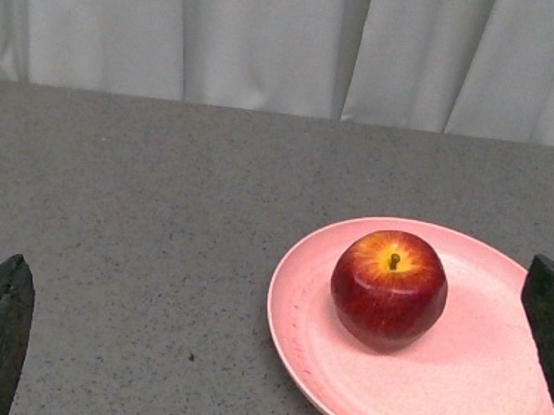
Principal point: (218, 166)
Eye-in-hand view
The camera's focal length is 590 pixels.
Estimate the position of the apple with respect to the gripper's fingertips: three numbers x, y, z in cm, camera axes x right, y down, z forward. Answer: 10.5, 6.0, 29.8
